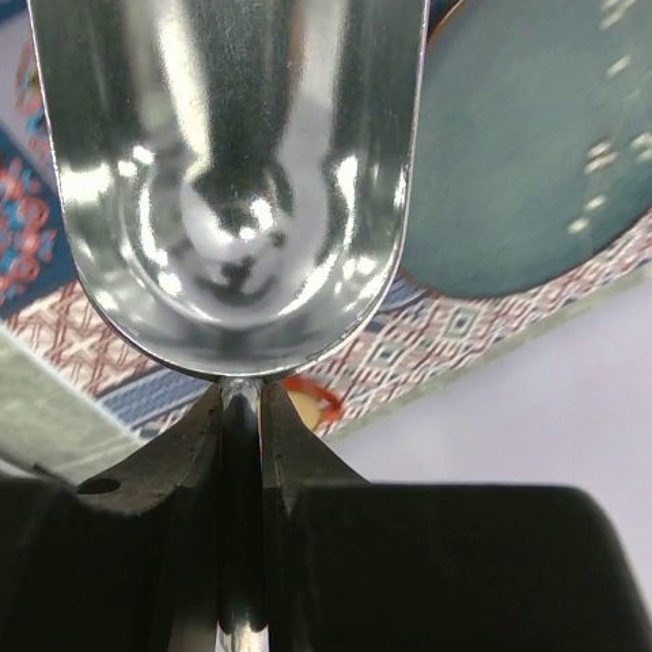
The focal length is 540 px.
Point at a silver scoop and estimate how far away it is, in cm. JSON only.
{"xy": [234, 135], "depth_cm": 10.4}
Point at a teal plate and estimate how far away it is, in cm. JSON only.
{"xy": [557, 105], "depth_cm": 29.3}
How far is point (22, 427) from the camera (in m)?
0.37
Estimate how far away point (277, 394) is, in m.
0.13
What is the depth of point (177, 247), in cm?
11.1
